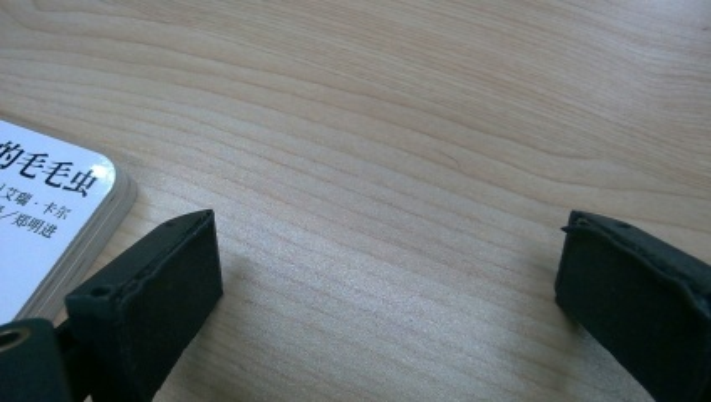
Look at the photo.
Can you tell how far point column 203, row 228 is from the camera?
7.5 cm
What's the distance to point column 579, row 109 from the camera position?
12.4 cm
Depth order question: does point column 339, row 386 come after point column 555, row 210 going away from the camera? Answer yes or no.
no
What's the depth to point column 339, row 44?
13.9 cm
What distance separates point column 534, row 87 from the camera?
12.9 cm
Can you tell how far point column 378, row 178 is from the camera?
11.3 cm
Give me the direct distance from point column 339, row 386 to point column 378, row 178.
5.8 cm
